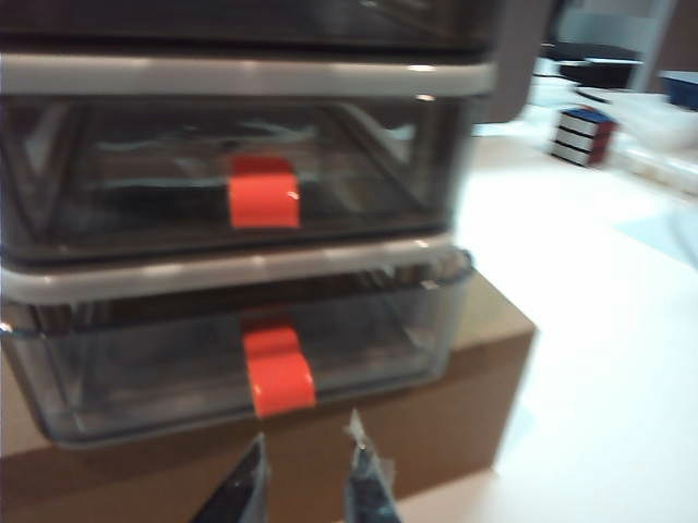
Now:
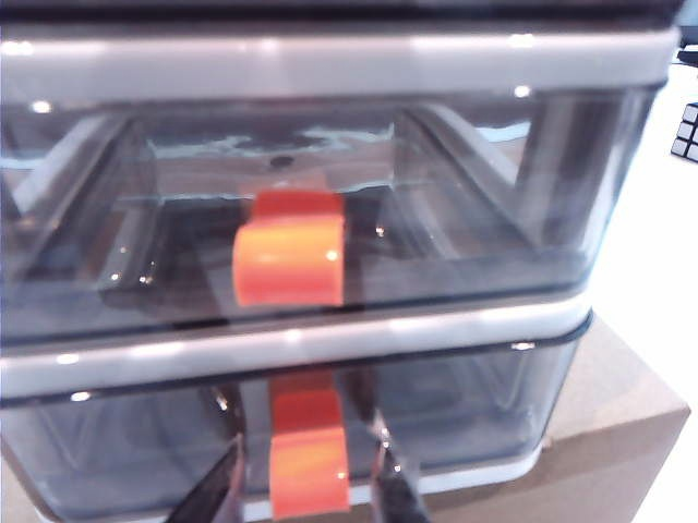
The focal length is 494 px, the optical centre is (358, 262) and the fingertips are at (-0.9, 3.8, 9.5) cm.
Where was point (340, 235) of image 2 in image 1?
[295, 184]
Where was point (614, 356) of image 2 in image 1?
[485, 295]
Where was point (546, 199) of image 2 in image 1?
[427, 174]
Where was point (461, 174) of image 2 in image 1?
[368, 157]
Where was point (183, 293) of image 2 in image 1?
[173, 231]
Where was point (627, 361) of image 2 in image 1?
[494, 297]
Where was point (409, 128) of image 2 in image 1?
[329, 125]
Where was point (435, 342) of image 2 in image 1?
[359, 266]
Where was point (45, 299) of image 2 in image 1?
[68, 235]
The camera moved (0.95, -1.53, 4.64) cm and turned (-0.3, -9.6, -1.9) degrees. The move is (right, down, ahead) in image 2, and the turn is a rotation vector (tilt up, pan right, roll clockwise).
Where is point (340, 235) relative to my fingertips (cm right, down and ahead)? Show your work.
In image 1: (295, 184)
Lens distortion: small
Corrected for the turn = (295, 184) rotated by (0.3, 9.6, 1.9) degrees = (381, 181)
Parallax in y = 181 − 235 = -54 px
Pixels from centre = 181 − 262 = -81 px
Depth = (focal length × move down − pixels from centre × move ahead) ÷ parallax = (494 × (-1.53) − (-81) × 4.64) ÷ (-54) = (-755.82 − (-375.84)) ÷ (-54) = -379.98 ÷ (-54) = 7.0 cm
Right of the camera = (x − centre x) × depth ÷ focal length = (340 − 358) × 7.0 ÷ 494 = -0.3 cm
Down from the camera = (y − centre y) × depth ÷ focal length = (235 − 262) × 7.0 ÷ 494 = -0.4 cm
Offset = (right, down, depth) − fingertips = (-0.3, -0.4, 7.0) − (-0.9, 3.8, 9.5) = (0.6, -4.2, -2.5) cm
Between the fingers? no
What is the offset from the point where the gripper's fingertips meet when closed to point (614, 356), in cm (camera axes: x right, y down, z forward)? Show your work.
In image 1: (485, 295)
Lens distortion: small
Corrected for the turn = (485, 295) rotated by (0.3, 9.6, 1.9) degrees = (577, 300)
Parallax in y = 300 − 356 = -56 px
Pixels from centre = 300 − 262 = 38 px
Depth = (focal length × move down − pixels from centre × move ahead) ÷ parallax = (494 × (-1.53) − 38 × 4.64) ÷ (-56) = (-755.82 − 176.32) ÷ (-56) = -932.14 ÷ (-56) = 16.6 cm
Right of the camera = (x − centre x) × depth ÷ focal length = (614 − 358) × 16.6 ÷ 494 = 8.6 cm
Down from the camera = (y − centre y) × depth ÷ focal length = (356 − 262) × 16.6 ÷ 494 = 3.2 cm
Offset = (right, down, depth) − fingertips = (8.6, 3.2, 16.6) − (-0.9, 3.8, 9.5) = (9.5, -0.6, 7.1) cm
Between the fingers? no
